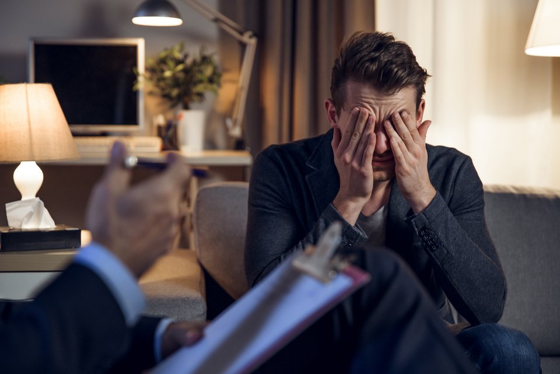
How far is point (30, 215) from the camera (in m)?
1.801
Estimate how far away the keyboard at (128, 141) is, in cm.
287.7
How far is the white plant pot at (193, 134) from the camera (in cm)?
303.5
